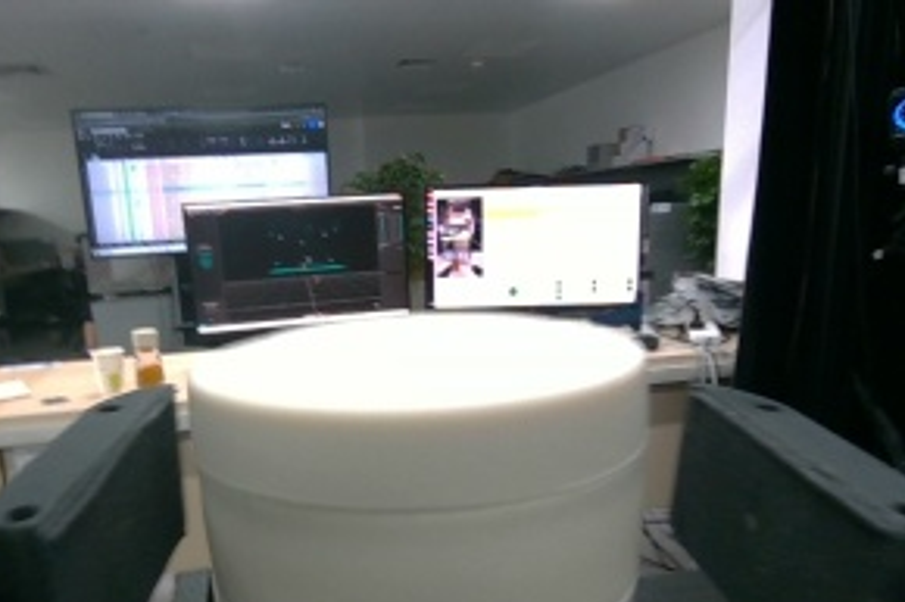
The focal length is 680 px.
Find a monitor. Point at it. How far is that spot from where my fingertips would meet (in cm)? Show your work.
Where the fingertips would meet: at (435, 414), depth ~ 11.2 cm
Monitor: at (166, 157), depth ~ 359.6 cm
Forward = object depth - fingertip depth = 359.6 - 11.2 = 348.4 cm
Right of the fingertips ~ -110.0 cm
Down from the fingertips ~ -116.3 cm
Total distance = sqrt(forward**2 + right**2 + down**2) = sqrt(348.4**2 + (-110.0)**2 + (-116.3)**2) = 383.4 cm
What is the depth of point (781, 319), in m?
1.168
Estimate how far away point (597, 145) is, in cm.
507.3
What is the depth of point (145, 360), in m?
1.538
